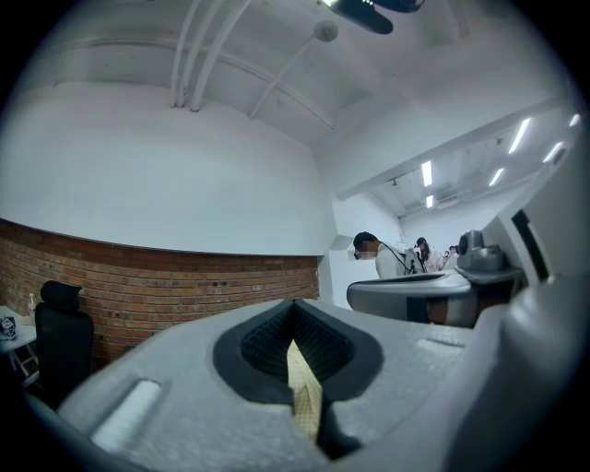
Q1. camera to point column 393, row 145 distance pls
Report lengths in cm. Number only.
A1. 114

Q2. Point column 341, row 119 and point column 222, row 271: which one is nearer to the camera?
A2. point column 222, row 271

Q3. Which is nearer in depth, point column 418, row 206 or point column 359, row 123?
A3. point column 359, row 123

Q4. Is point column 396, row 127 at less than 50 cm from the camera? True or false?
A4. False.

